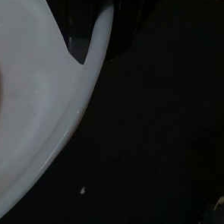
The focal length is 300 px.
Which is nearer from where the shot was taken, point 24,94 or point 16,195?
point 16,195

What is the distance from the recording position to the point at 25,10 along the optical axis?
14.2 centimetres

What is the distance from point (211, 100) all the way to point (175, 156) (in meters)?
0.099

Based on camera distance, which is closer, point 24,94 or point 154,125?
point 24,94

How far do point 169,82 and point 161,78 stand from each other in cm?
1.3

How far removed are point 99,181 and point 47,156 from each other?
0.334 meters

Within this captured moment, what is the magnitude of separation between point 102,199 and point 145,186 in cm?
5.8

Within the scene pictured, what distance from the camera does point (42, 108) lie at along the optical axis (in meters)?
0.126

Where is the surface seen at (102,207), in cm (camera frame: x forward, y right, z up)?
(39.0, -1.3, -12.0)

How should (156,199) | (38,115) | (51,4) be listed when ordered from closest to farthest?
(51,4), (38,115), (156,199)

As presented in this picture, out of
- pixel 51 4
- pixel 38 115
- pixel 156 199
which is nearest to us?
pixel 51 4

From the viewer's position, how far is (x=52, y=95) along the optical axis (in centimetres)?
12.5

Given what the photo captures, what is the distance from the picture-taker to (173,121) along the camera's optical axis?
0.434 meters

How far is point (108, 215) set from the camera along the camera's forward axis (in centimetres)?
38.7

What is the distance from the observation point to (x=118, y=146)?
41.9cm

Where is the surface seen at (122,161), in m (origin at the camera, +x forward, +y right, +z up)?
(0.413, 0.013, -0.066)

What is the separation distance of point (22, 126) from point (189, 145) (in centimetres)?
32.7

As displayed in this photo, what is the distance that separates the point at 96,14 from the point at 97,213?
0.348m

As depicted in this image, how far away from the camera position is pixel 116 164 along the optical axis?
0.411 m

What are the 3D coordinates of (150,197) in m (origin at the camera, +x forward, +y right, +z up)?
(0.397, 0.048, -0.107)

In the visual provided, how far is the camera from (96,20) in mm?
75

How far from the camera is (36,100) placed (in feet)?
0.421
